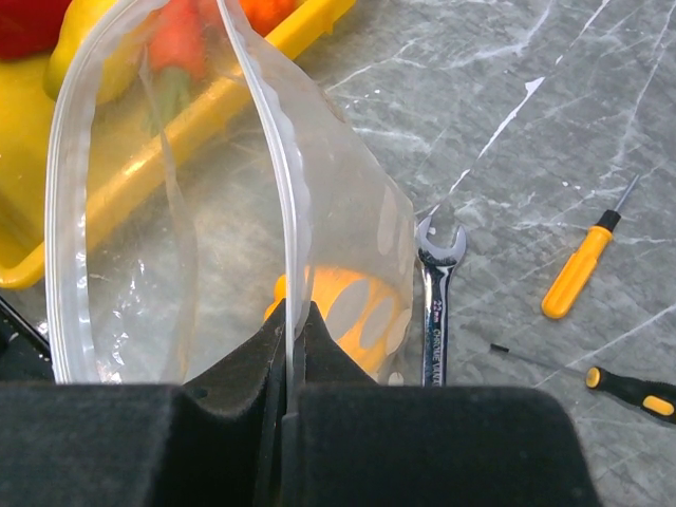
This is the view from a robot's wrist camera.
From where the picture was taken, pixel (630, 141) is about 399mm away.
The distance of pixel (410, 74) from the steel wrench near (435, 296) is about 192mm.
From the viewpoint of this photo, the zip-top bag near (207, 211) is 356mm away.
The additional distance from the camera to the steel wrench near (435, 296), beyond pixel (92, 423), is 321mm.
